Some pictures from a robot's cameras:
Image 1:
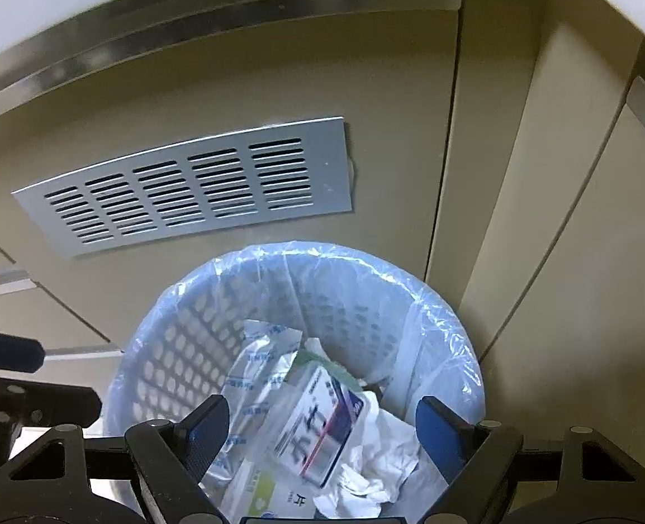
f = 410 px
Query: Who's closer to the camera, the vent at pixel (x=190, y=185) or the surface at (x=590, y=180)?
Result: the surface at (x=590, y=180)
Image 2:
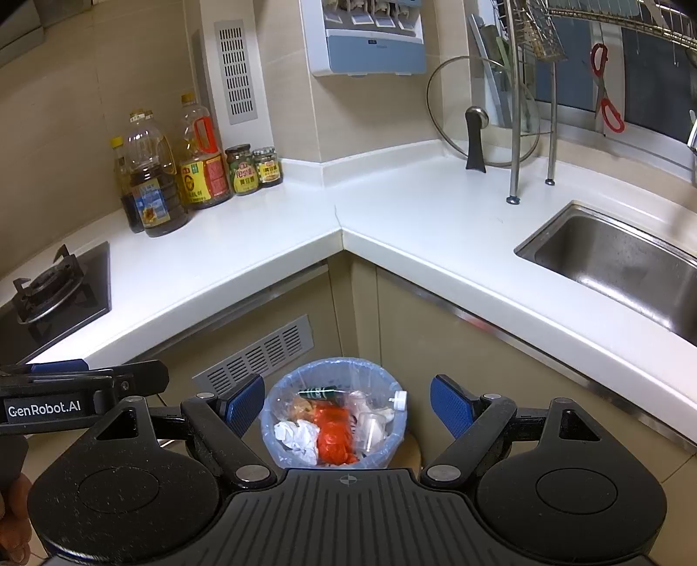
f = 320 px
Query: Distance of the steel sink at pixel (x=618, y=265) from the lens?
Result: 51.1 centimetres
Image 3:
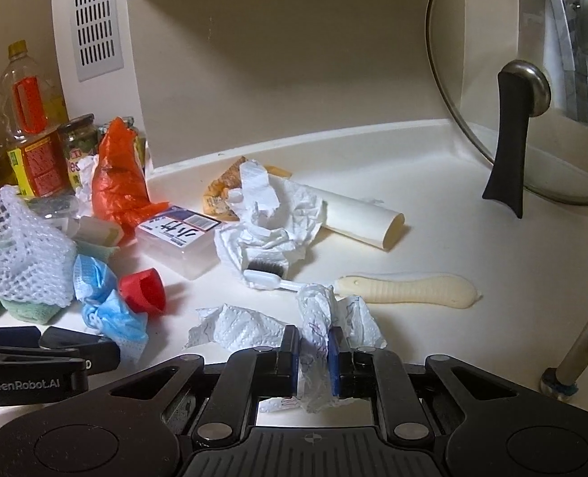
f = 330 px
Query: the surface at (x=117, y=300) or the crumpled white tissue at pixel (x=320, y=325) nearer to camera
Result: the crumpled white tissue at pixel (x=320, y=325)
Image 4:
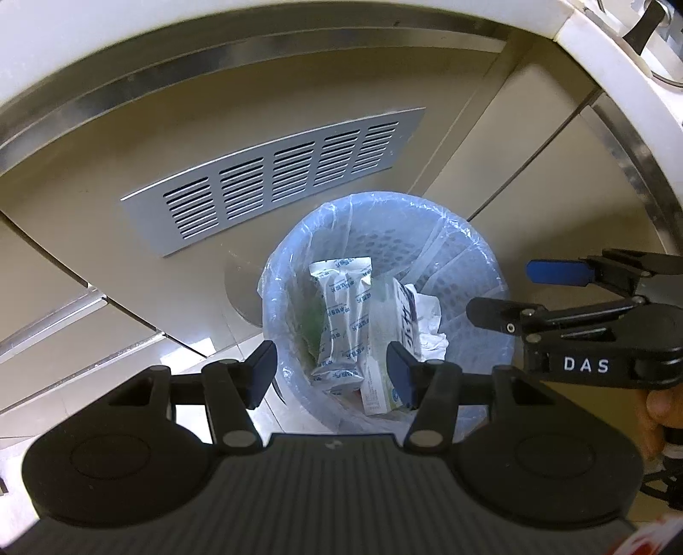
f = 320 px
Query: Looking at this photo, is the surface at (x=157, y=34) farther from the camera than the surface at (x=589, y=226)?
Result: no
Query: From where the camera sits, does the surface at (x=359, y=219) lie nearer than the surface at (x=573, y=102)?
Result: no
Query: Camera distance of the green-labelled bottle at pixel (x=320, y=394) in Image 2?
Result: 57.6 centimetres
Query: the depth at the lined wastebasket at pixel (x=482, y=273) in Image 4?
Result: 31.3 centimetres
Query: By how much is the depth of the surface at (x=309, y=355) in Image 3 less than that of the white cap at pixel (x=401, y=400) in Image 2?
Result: 36.1 centimetres
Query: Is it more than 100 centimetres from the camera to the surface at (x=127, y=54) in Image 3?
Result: no
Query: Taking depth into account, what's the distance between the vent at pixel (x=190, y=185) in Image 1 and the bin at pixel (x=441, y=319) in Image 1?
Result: 18.0 centimetres
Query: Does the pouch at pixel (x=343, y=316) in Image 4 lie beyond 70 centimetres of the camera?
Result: no
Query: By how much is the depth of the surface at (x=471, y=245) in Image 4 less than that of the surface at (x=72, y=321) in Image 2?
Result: 6.5 centimetres
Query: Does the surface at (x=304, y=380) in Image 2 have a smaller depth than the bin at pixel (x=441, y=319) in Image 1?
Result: no
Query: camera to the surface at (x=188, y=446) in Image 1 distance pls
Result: 8.7 centimetres
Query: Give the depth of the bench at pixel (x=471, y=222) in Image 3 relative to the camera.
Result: 32.0 centimetres
